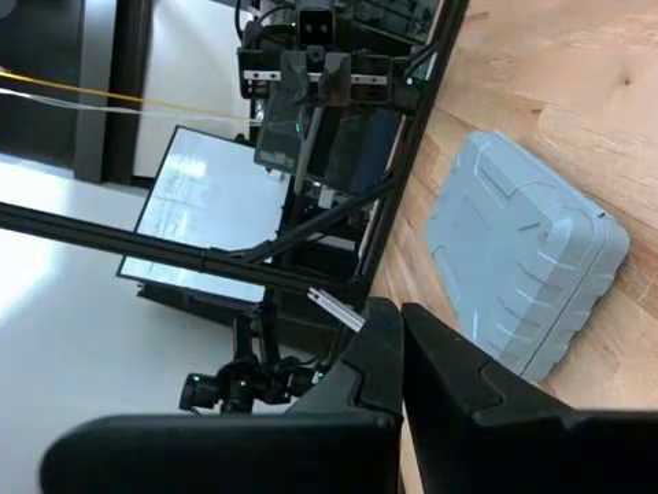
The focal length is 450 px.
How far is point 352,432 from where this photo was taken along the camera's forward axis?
3.4 cm

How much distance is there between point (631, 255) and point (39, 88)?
442.8 cm

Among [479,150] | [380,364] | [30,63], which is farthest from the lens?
[30,63]

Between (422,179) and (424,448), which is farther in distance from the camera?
(422,179)

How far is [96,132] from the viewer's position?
12.307 ft

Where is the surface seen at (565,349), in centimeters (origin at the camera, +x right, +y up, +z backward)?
(14.5, -6.3, -26.1)

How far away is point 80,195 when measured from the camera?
3.778 m

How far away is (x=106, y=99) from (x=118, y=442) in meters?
4.231

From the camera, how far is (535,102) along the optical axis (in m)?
0.374

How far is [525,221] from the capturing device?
256mm

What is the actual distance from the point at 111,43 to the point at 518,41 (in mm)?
3931

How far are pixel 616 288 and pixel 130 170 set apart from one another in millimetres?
4059

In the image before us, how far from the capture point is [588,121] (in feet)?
0.978

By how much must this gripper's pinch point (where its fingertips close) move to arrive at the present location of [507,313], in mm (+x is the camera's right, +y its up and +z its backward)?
(88, -21, -151)

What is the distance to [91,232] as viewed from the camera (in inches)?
29.81

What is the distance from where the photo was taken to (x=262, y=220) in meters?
3.353

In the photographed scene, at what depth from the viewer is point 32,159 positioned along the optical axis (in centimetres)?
384.3

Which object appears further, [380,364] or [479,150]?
[479,150]

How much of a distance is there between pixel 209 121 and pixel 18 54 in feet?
4.984

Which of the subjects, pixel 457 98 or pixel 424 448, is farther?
pixel 457 98

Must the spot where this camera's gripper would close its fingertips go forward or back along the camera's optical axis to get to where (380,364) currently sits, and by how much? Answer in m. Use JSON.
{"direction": "back", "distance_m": 0.037}

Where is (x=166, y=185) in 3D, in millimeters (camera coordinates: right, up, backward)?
(-1195, 452, -3390)

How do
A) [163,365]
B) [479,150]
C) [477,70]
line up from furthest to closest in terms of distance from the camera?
[163,365]
[477,70]
[479,150]

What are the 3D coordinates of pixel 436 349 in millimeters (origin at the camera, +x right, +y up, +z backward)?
(19, -18, -77)

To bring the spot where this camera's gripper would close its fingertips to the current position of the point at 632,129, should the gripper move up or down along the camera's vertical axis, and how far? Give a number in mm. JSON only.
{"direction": "up", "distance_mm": 90}

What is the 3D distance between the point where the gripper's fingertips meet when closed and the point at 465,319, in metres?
0.214

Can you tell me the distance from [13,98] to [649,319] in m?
4.556
